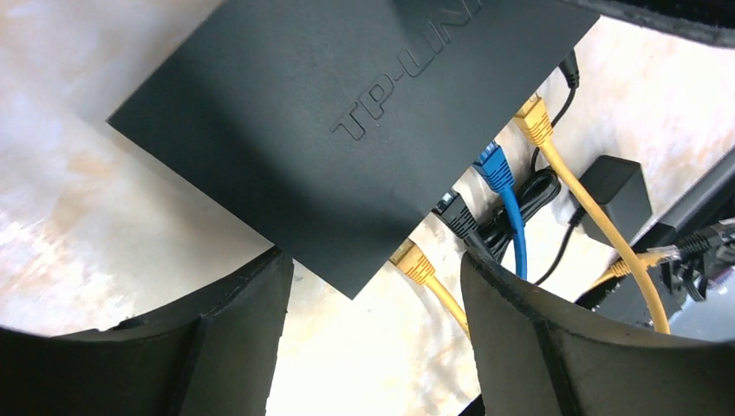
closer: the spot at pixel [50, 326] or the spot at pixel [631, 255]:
the spot at pixel [50, 326]
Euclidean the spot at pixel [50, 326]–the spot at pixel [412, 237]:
14.4 centimeters
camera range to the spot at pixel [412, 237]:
18.6 centimeters
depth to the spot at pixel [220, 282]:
10.3 centimeters
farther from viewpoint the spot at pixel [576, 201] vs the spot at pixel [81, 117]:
the spot at pixel [576, 201]
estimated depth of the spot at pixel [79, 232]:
12.0 centimeters
